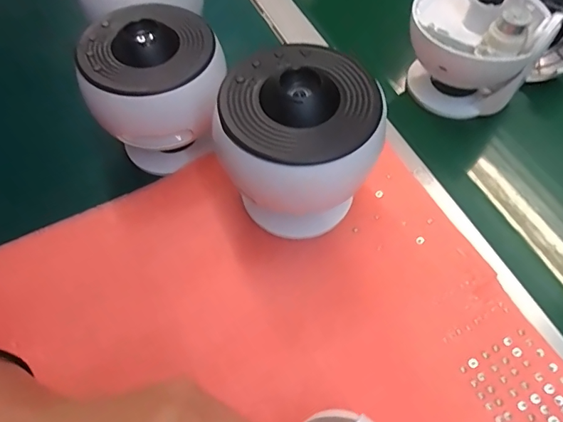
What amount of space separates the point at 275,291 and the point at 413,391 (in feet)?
0.383

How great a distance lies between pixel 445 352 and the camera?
0.302 metres

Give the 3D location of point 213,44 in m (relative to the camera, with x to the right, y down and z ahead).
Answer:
(-0.053, -0.126, 0.332)

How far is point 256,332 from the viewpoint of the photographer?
310 mm

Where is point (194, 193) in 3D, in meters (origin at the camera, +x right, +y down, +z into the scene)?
(-0.076, -0.015, 0.371)

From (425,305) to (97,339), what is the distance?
248 millimetres

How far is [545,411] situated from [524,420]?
1.5cm

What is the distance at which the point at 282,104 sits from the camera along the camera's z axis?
27.3 centimetres

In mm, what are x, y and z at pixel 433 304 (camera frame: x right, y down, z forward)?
(110, 69, 319)

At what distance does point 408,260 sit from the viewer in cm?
33.8

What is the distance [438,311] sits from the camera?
0.317 metres

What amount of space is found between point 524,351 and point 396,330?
8.7 cm

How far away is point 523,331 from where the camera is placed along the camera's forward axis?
1.015 ft

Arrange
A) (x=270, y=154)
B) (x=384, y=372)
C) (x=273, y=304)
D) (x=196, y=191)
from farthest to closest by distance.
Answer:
(x=196, y=191) → (x=273, y=304) → (x=384, y=372) → (x=270, y=154)

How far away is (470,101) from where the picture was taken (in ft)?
1.442

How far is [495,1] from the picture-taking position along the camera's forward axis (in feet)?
1.251

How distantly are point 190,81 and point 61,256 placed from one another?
17.8 cm

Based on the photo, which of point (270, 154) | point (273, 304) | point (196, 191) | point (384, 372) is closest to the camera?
point (270, 154)

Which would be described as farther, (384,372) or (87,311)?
(87,311)

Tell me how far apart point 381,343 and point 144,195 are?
0.745 ft

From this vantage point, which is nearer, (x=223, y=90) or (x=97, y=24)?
(x=223, y=90)

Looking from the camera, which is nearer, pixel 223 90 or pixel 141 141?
pixel 223 90

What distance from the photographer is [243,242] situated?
1.154 feet
